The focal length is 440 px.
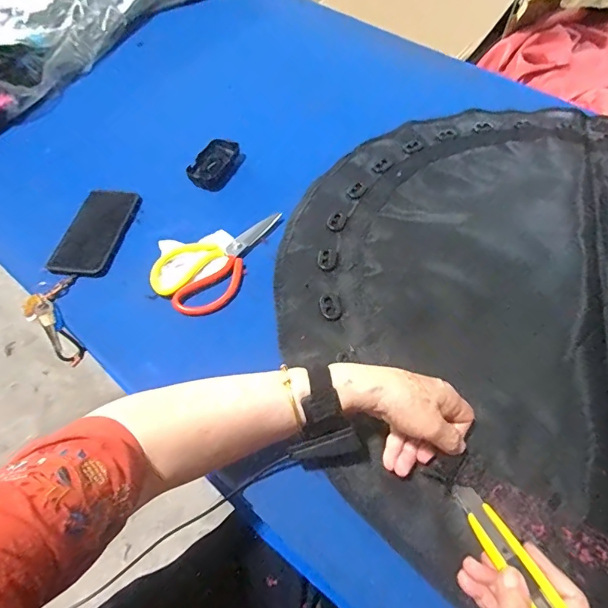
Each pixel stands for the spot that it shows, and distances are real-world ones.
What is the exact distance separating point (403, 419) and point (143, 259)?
422mm

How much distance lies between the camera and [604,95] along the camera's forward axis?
127.9cm

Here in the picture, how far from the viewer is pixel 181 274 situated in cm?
59.7

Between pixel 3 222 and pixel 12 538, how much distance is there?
80.0 centimetres

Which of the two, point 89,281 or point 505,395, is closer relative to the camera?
point 505,395

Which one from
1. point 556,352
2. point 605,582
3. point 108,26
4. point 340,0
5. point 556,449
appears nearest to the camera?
point 605,582

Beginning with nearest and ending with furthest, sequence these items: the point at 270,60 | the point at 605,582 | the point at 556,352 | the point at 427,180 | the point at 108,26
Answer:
the point at 605,582 → the point at 556,352 → the point at 427,180 → the point at 108,26 → the point at 270,60

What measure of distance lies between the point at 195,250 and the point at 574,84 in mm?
1419

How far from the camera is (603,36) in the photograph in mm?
1441

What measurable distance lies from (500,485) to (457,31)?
2.278 m

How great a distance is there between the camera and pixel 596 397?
51.5 cm

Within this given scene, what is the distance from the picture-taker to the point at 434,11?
2.000 metres

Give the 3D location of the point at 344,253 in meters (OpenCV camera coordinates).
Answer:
(0.060, -0.074, 0.631)

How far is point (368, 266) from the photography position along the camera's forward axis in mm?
615

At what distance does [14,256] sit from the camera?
35.73 inches

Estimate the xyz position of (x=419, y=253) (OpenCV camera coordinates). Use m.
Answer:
(0.170, -0.074, 0.628)

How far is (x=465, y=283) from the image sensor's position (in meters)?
0.590

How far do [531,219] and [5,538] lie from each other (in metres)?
0.737

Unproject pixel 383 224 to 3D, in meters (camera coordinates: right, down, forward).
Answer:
(0.126, -0.123, 0.671)

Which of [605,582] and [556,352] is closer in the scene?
[605,582]

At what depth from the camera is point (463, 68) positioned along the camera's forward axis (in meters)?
1.140

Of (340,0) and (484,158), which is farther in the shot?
(340,0)

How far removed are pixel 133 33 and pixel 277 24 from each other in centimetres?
36.7
